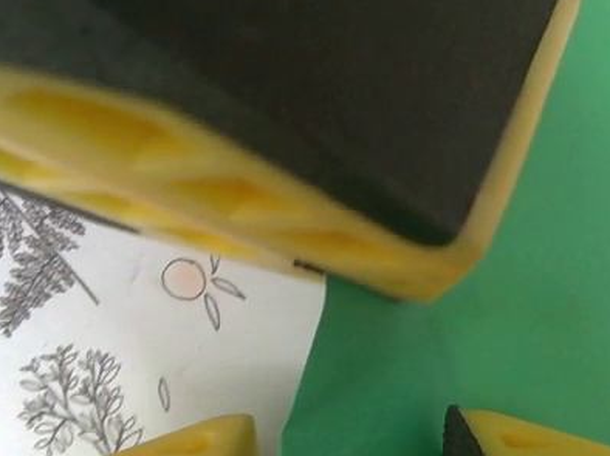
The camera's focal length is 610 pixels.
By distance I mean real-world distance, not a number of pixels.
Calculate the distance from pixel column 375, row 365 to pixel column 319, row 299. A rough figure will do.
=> roughly 18 millimetres
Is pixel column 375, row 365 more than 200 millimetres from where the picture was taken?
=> no
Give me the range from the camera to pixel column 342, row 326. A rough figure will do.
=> roughly 112 millimetres
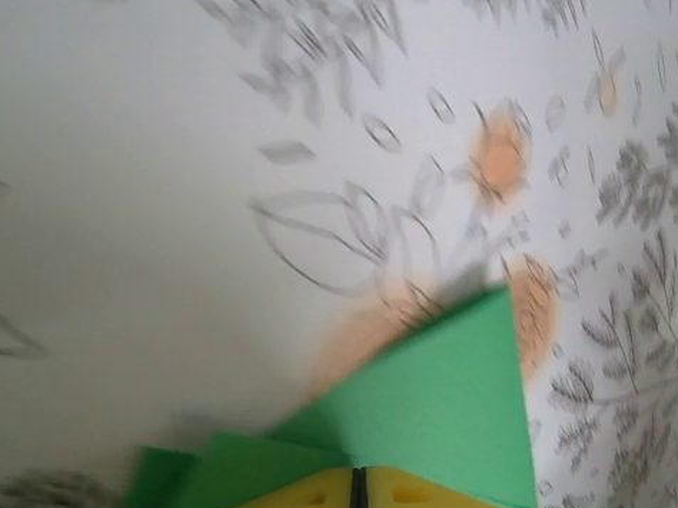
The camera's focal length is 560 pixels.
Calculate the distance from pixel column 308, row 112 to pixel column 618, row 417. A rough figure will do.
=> roughly 143 millimetres
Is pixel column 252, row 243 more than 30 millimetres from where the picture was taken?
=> yes
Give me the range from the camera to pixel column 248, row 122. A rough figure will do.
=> roughly 76 millimetres
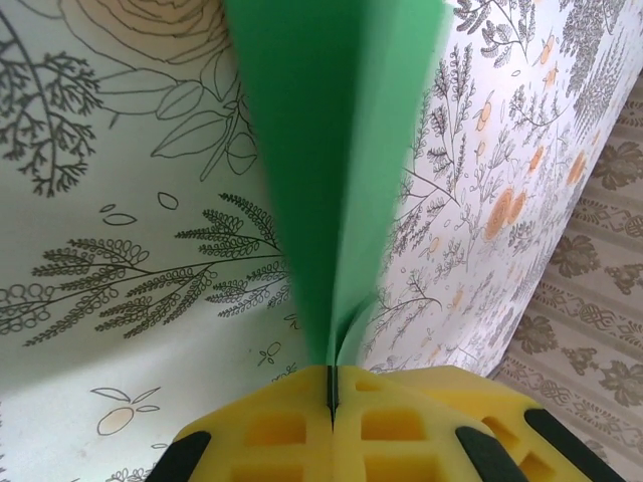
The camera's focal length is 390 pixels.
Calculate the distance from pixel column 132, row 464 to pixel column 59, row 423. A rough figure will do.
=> roughly 31 millimetres
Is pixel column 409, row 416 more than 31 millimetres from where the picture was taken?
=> yes
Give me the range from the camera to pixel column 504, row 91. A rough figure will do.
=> roughly 194 millimetres
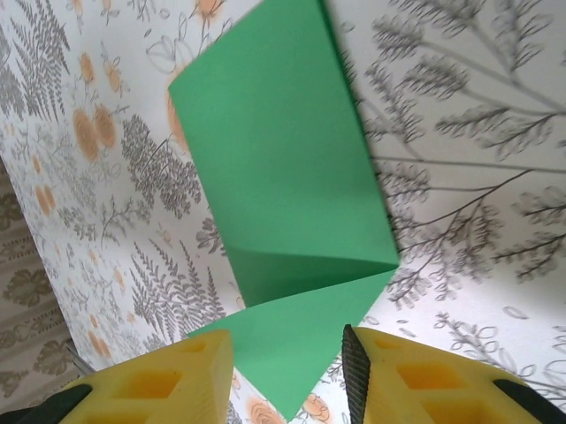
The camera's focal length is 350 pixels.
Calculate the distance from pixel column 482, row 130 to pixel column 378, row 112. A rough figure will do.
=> roughly 30 millimetres
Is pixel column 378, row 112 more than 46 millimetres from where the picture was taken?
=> yes
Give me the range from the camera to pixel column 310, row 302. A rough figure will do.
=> roughly 146 millimetres
